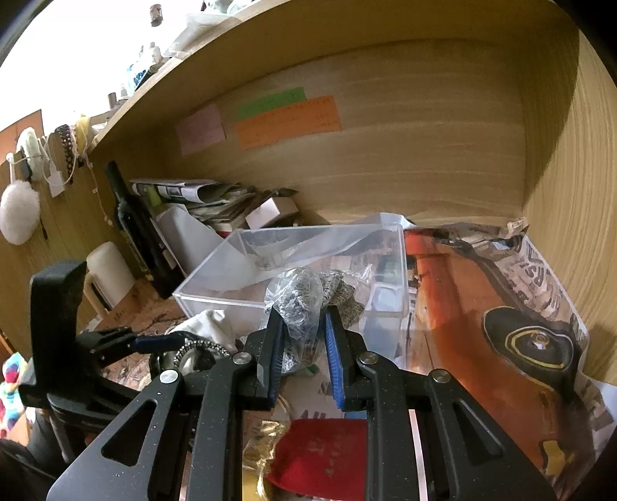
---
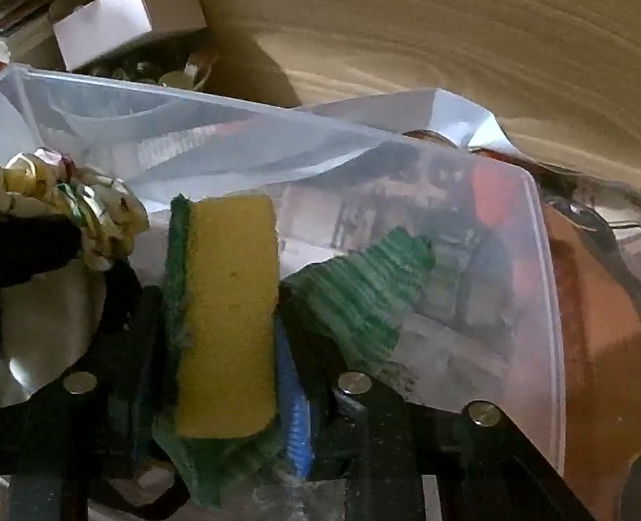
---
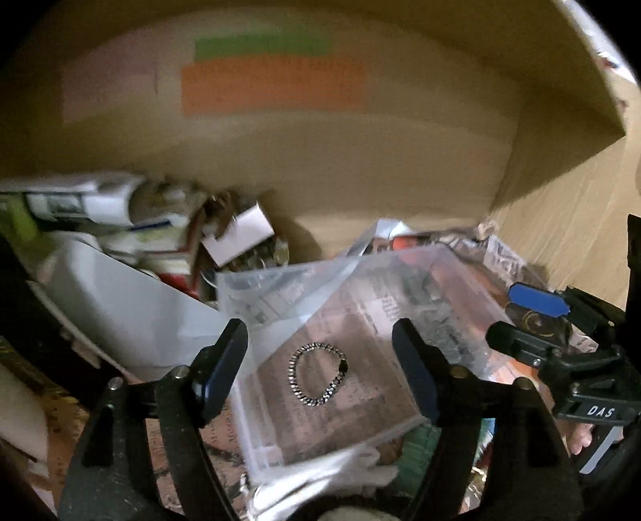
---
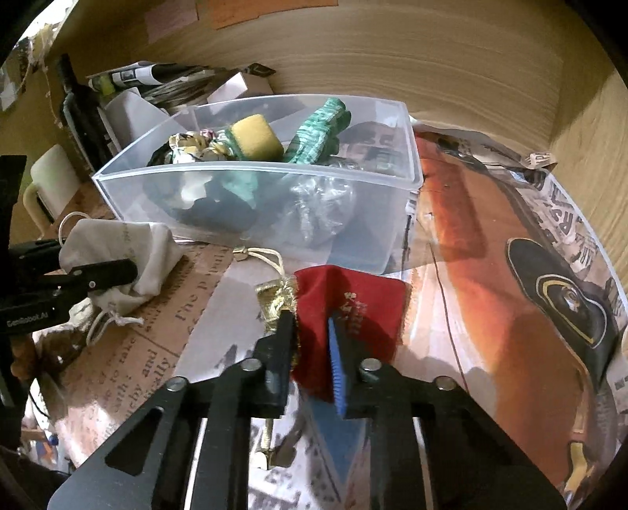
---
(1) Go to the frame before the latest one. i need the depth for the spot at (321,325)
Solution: 262 millimeters
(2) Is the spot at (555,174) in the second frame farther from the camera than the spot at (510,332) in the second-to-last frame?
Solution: Yes
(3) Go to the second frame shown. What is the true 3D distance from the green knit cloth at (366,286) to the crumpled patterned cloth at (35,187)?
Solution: 111 millimeters
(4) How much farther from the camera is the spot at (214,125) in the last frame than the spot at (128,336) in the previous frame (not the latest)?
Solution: 96 millimeters
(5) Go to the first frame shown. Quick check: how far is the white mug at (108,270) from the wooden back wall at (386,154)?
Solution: 552 millimeters
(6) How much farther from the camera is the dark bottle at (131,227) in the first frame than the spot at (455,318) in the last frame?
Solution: 233 millimeters
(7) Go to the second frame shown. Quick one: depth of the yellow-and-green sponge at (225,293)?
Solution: 106 millimeters
